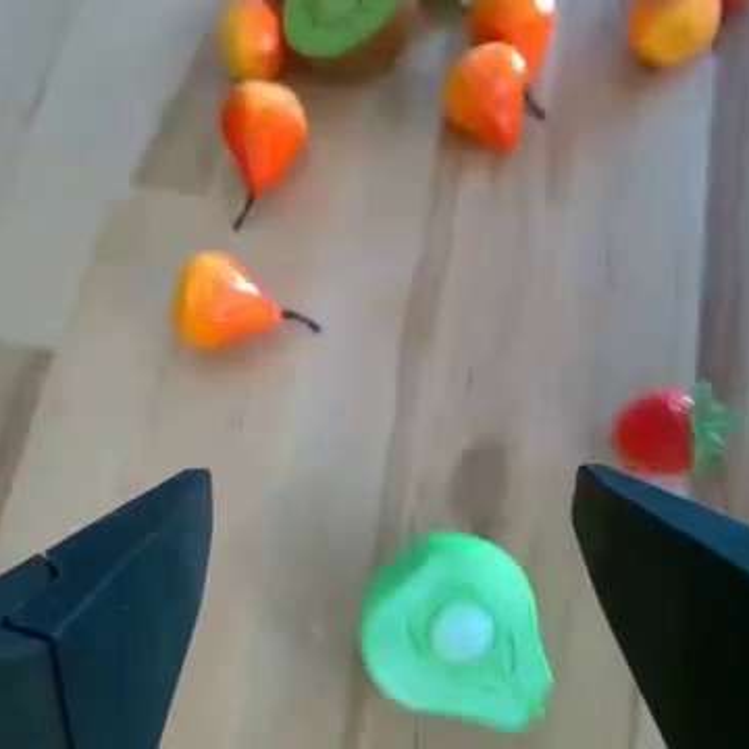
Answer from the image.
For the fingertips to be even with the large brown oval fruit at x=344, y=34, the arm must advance 16.9 cm.
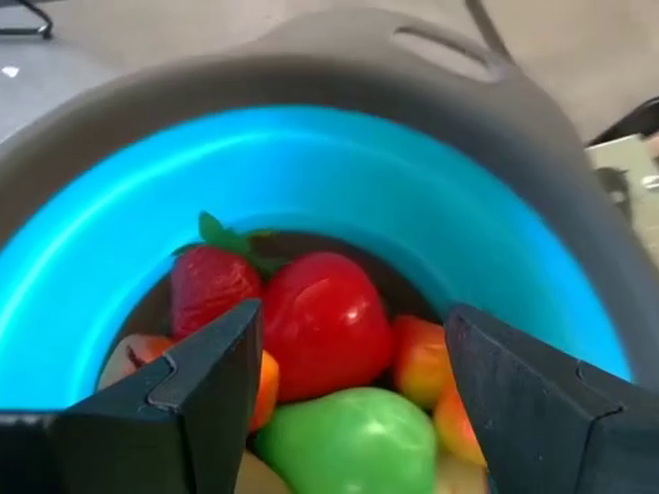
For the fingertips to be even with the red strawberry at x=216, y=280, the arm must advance 4.1 cm.
